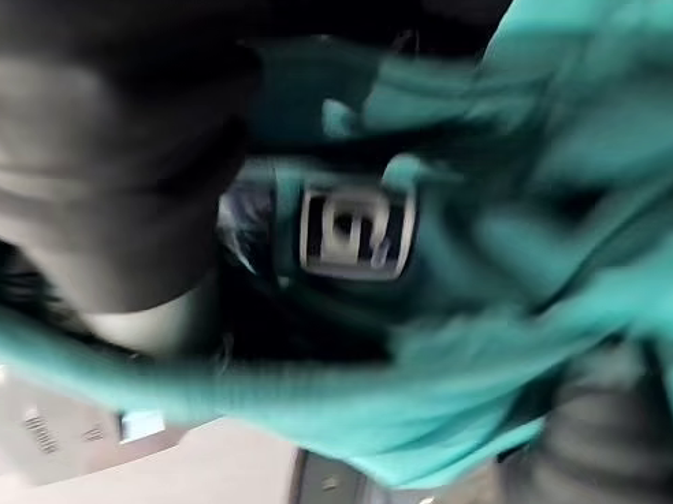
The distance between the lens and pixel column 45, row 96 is 7cm.
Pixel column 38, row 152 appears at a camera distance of 8cm.
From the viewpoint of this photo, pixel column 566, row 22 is 14cm away.
